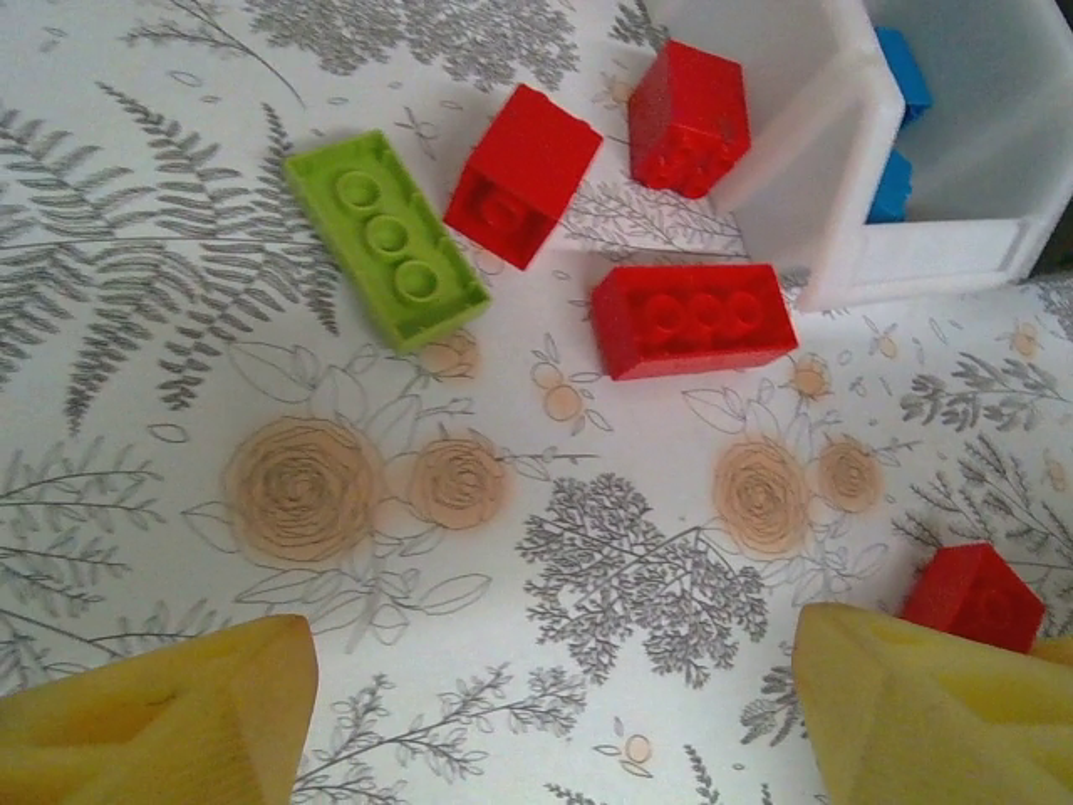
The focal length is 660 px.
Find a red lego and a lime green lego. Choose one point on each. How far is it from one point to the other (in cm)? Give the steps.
Red lego: at (527, 166), depth ≈ 19.1 cm
Lime green lego: at (362, 202), depth ≈ 19.2 cm
Gap across the image ≈ 4.9 cm
Depth gap = 19.2 - 19.1 = 0.1 cm
Total distance = √(gap across the image² + depth gap²) = √(4.9² + 0.1²) = 4.9 cm
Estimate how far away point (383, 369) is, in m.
0.189
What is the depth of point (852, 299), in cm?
22.7
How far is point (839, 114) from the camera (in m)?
0.197
